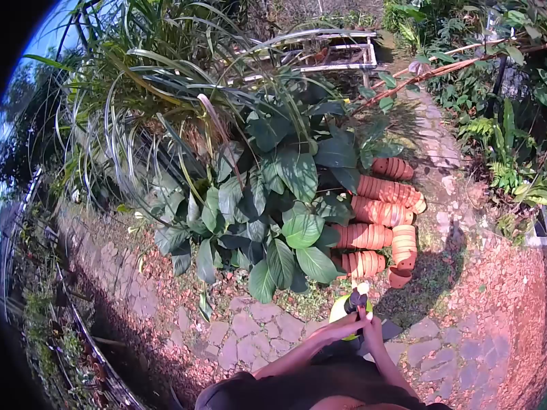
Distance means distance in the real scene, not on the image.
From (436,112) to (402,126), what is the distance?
0.536 meters

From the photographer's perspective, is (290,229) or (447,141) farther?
(447,141)

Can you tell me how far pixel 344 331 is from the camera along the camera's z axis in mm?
376

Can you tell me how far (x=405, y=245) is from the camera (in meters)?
1.115

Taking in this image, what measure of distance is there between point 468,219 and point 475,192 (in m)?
0.250

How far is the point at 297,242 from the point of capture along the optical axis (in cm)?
106.4

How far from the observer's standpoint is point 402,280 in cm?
108.5

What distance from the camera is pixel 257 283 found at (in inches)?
41.70

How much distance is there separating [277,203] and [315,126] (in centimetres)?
63.1

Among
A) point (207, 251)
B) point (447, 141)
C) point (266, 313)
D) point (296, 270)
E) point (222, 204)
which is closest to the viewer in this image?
point (207, 251)

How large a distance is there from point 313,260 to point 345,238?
1.110ft

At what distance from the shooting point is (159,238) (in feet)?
4.335

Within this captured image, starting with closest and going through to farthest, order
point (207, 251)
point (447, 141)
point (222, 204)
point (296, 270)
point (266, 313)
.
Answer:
point (207, 251), point (222, 204), point (296, 270), point (266, 313), point (447, 141)

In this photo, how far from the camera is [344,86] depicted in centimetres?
250.1

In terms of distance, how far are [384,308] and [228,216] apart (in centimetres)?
113.6

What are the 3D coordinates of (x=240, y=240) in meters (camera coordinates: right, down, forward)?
(-0.198, 0.205, 1.214)

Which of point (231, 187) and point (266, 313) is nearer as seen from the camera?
point (231, 187)

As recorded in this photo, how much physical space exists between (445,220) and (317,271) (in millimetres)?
1111

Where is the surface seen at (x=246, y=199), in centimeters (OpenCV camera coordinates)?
(-14.3, -3.0, 112.0)

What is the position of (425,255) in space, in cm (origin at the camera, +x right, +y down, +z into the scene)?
(105.7, 35.8, 116.9)

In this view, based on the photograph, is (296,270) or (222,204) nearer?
(222,204)

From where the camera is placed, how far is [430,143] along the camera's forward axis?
154.5 cm

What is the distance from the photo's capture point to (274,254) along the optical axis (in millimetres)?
1128
